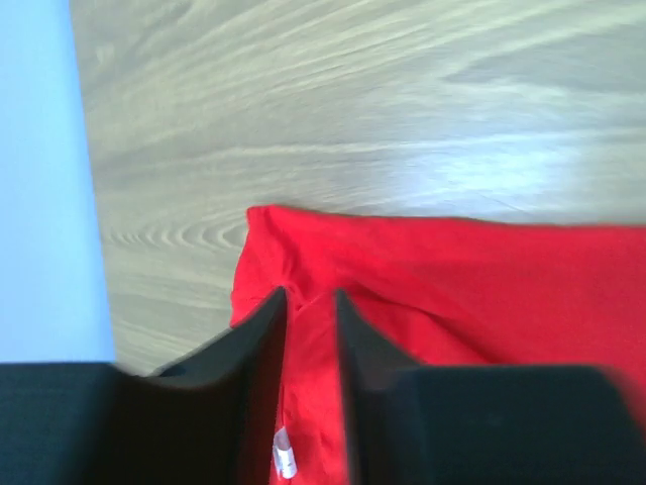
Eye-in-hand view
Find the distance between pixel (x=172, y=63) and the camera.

29.4 centimeters.

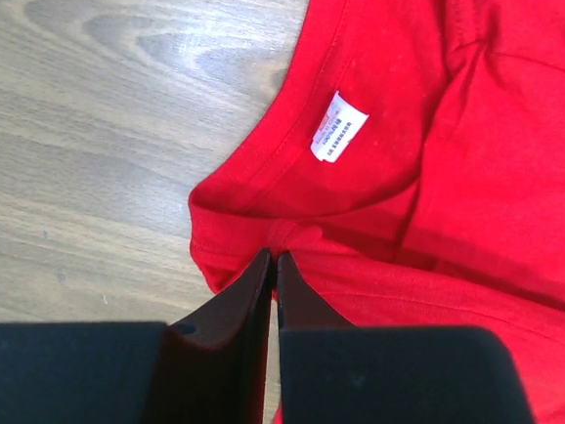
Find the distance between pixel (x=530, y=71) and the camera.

17.7 centimeters.

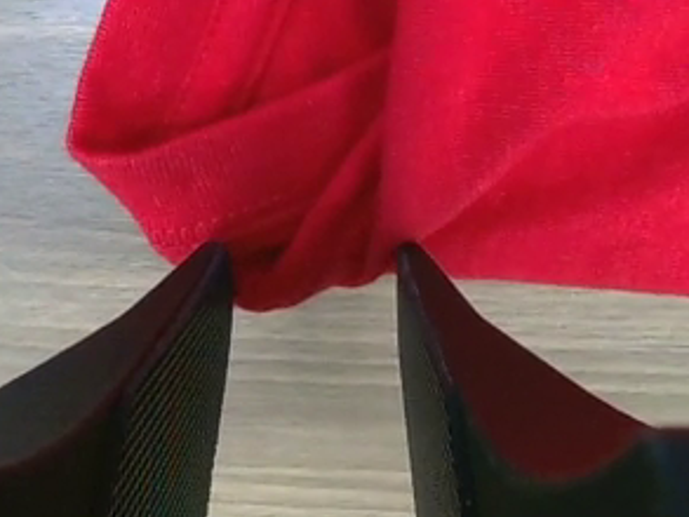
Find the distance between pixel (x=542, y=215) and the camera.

14.9 centimeters.

